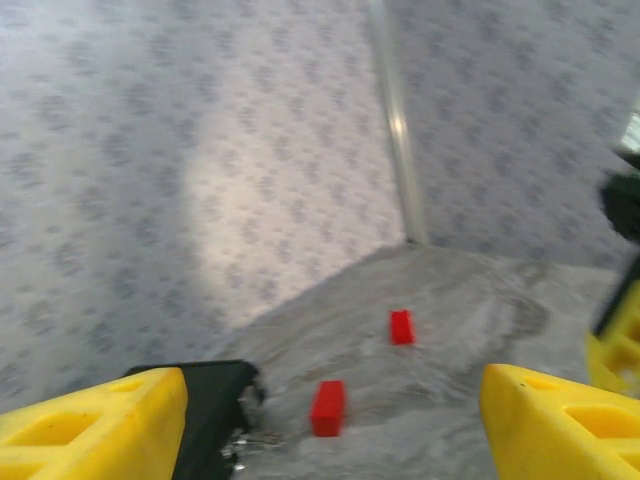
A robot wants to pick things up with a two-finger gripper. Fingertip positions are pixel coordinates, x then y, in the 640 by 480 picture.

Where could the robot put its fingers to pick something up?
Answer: [[384, 332], [418, 327]]

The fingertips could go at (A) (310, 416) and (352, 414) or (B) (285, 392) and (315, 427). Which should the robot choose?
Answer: A

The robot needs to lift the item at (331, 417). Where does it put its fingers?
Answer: [[297, 426], [364, 404]]

